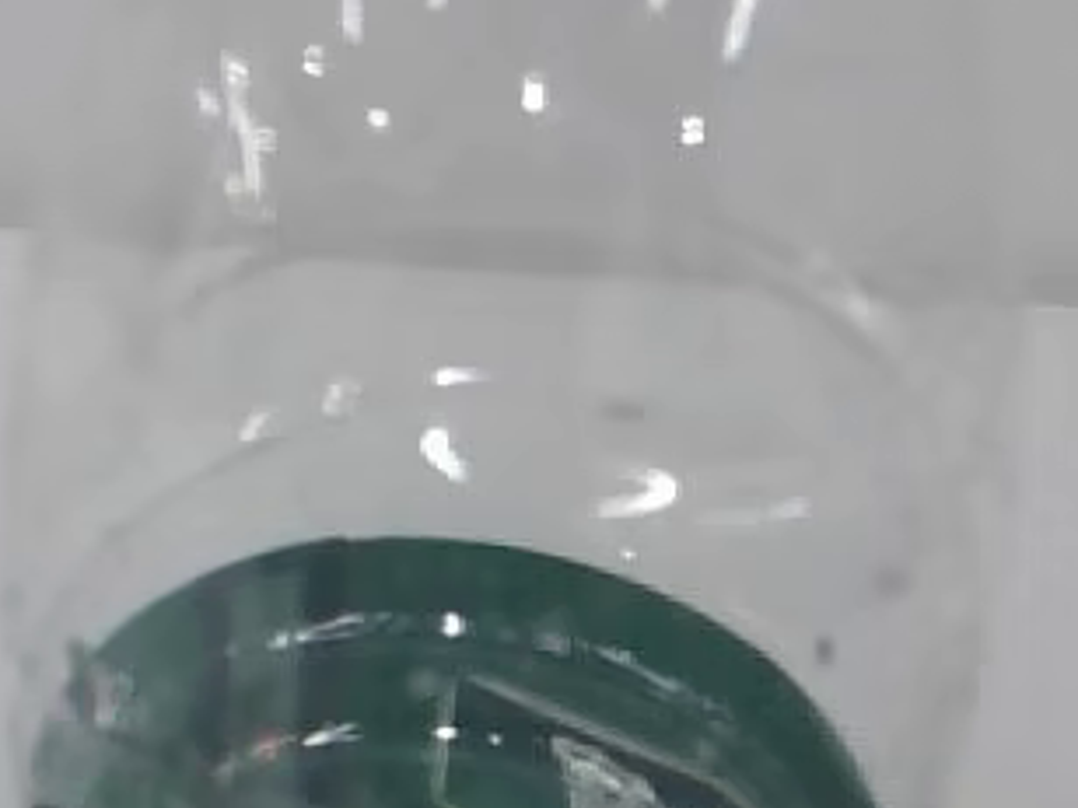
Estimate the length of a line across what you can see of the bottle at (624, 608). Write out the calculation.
Actual size ≈ 15.4 cm
Edges: (5, 608), (981, 608)
Size in the image = 981 − 5 = 976 px
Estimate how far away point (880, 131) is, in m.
0.377
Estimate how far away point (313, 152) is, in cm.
38.3
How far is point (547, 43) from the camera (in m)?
0.368
